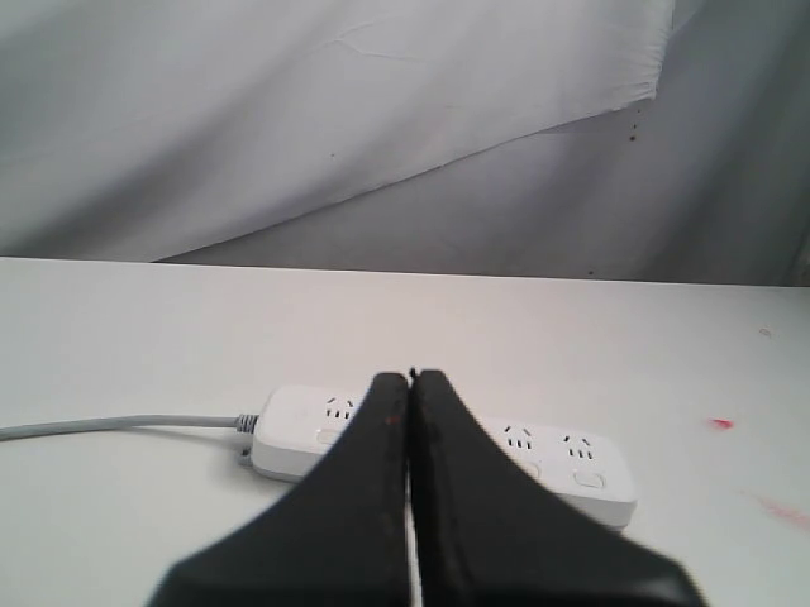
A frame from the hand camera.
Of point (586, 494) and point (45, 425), point (45, 425) is lower.
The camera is 287 mm above the table.
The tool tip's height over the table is 210 mm.
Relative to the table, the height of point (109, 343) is 0 mm.
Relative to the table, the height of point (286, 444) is 28 mm.
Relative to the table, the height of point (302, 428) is 28 mm.
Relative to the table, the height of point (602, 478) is 29 mm.
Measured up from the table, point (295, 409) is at 27 mm.
